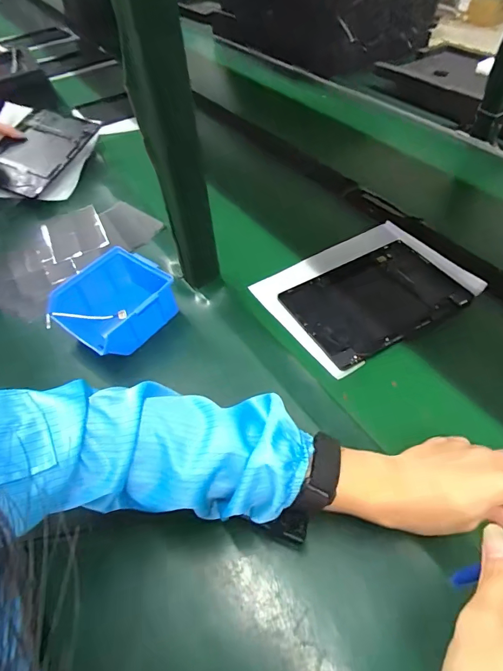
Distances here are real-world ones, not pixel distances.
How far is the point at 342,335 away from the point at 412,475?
22.8 cm

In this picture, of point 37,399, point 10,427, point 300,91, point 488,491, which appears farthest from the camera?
point 300,91

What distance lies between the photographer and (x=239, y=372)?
0.511m

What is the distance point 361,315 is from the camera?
0.554 meters

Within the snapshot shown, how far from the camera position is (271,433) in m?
0.314

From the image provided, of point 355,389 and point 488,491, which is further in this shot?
point 355,389

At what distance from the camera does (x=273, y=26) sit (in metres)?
1.200

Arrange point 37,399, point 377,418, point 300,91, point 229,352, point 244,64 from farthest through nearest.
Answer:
point 244,64 > point 300,91 > point 229,352 > point 377,418 > point 37,399

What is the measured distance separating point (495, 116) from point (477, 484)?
29.90 inches

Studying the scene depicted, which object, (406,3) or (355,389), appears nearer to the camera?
(355,389)

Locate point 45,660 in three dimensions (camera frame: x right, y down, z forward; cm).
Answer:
(-19.0, 29.8, 36.5)

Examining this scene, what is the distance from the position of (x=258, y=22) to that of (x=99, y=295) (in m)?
1.142

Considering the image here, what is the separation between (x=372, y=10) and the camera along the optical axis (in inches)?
41.80

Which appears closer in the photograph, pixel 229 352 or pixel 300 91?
pixel 229 352

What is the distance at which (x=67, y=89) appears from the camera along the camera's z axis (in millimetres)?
1139

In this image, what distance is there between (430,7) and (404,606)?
143.6cm

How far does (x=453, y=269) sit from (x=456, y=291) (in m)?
0.041

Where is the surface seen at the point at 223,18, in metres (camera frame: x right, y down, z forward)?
(-0.093, -1.039, 1.300)

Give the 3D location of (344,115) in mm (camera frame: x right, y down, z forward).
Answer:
(234, -556, 1004)

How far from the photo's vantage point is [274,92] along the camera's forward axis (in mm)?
1100

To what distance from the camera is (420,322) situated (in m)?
0.536

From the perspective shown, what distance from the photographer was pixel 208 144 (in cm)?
91.1

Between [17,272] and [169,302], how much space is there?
0.958ft
